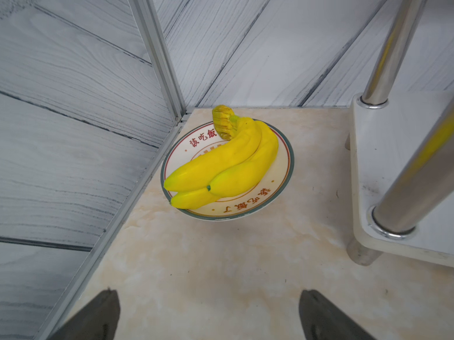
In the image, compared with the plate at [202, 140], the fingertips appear lower.
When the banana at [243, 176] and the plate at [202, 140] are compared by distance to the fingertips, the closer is the banana.
